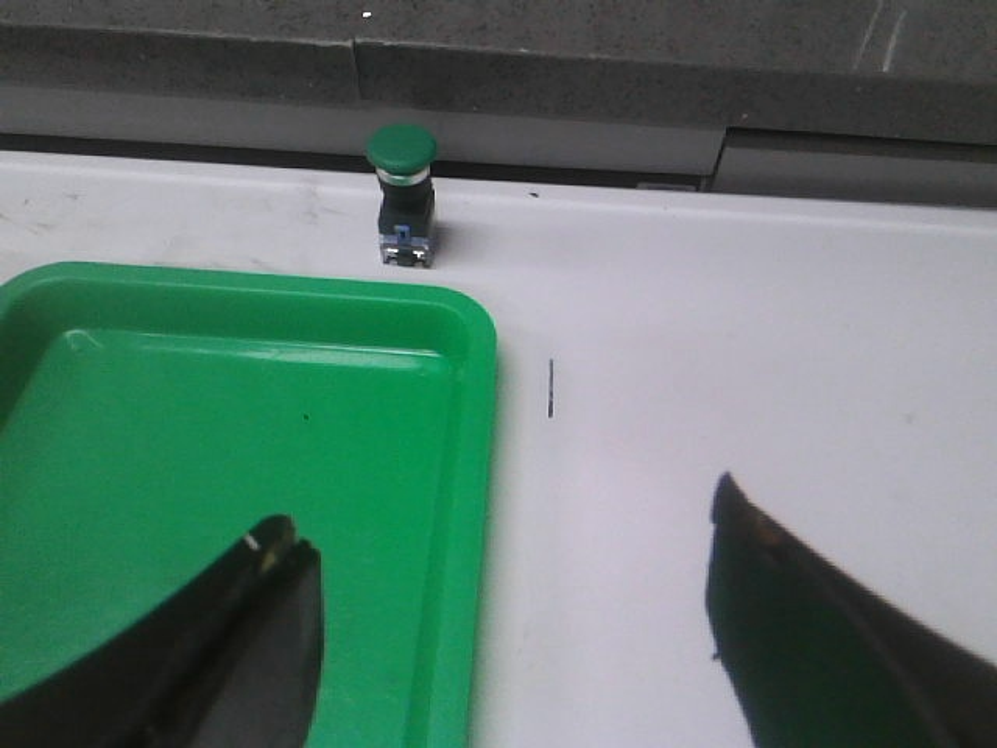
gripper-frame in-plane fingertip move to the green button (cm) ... left 5.6 and up 3.1
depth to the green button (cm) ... 40.9
